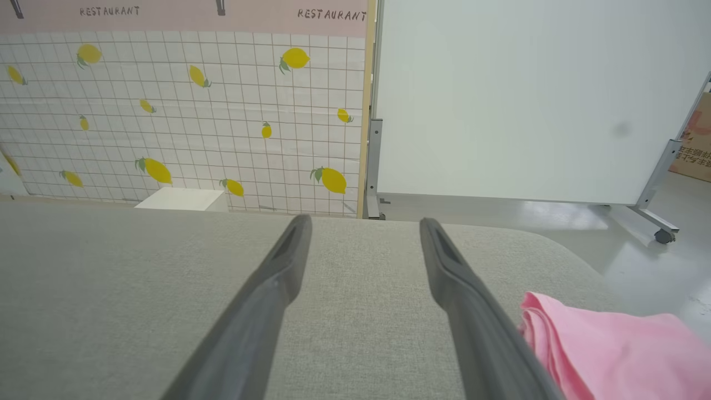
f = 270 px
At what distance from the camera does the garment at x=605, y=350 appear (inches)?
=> 7.2 in.
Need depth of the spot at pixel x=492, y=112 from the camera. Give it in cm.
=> 92.1 cm.
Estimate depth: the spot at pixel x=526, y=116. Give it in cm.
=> 92.2 cm.
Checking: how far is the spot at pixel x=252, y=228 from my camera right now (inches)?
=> 14.7 in.
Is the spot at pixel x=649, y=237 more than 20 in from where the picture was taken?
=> Yes.
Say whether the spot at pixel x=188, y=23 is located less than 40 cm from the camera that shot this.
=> No.
